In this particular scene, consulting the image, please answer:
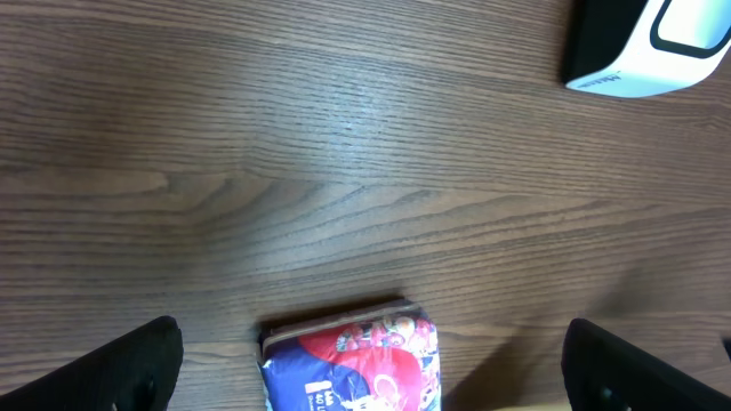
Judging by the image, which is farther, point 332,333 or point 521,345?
point 521,345

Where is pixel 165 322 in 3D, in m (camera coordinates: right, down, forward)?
(-0.049, 0.028, 0.089)

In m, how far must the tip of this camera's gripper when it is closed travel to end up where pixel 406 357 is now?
0.174

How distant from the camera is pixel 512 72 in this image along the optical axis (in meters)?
0.291

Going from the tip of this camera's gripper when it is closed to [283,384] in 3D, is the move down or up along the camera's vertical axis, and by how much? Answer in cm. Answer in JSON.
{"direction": "down", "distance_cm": 7.9}

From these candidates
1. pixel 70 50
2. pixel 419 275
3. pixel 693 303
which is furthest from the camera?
pixel 693 303

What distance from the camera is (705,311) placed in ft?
1.403

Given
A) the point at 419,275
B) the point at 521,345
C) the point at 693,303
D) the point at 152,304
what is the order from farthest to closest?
the point at 693,303
the point at 521,345
the point at 419,275
the point at 152,304

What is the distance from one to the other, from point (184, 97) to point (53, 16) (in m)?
0.076

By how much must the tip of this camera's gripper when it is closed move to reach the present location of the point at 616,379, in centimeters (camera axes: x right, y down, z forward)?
(5.2, 0.2, -2.0)

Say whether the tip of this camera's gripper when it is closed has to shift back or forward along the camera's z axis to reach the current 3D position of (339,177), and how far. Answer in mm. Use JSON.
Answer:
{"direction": "forward", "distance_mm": 175}

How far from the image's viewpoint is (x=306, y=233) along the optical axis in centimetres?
27.3

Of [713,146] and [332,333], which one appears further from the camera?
[713,146]

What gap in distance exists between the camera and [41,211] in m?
0.224

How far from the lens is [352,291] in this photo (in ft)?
0.963

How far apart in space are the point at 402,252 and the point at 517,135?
13.6 centimetres

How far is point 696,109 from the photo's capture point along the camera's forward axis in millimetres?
354

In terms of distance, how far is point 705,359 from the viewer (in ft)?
1.468

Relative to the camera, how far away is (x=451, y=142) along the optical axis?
290 millimetres

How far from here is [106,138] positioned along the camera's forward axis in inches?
8.83

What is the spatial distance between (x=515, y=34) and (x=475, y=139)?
0.085 m

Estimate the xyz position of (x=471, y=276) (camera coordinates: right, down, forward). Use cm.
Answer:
(9.1, 6.1, 32.3)

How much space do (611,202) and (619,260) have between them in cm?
6.5

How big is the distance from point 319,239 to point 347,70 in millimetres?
122

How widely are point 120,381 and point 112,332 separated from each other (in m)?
0.222

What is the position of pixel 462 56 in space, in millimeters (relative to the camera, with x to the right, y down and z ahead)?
(71, -112, 277)
